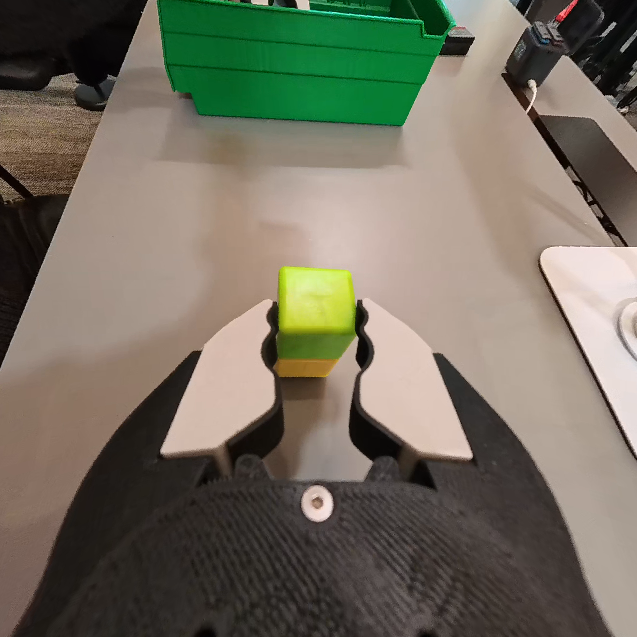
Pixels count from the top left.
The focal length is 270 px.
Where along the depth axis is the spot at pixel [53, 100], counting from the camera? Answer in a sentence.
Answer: I'd say 137.3 cm.
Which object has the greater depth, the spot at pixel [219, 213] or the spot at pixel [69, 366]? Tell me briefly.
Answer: the spot at pixel [219, 213]
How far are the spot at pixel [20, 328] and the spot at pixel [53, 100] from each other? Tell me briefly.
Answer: Around 198.4 cm.
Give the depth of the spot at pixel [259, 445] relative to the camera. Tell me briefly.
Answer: Roughly 7.2 cm.
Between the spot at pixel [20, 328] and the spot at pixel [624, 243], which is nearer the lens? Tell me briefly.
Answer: The spot at pixel [20, 328], I think.
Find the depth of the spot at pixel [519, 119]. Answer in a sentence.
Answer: It's about 40.0 cm away.
